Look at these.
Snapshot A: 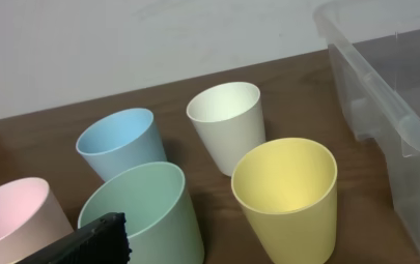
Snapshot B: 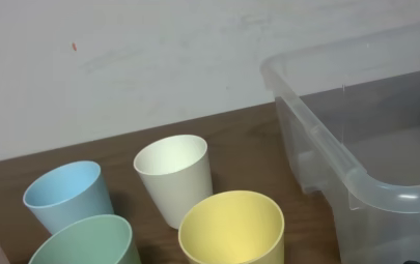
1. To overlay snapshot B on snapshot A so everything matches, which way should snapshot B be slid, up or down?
up
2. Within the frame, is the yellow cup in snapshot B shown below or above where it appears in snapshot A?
below
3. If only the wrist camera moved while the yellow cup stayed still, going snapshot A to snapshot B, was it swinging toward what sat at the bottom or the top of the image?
the top
